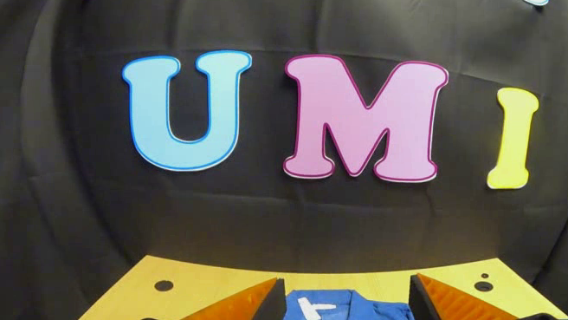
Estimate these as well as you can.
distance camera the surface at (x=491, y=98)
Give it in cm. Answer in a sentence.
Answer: Its depth is about 53.1 centimeters.
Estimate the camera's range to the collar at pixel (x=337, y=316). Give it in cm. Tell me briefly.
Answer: Estimated at 51.8 centimeters.
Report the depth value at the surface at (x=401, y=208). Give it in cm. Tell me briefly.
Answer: About 62.5 centimeters.
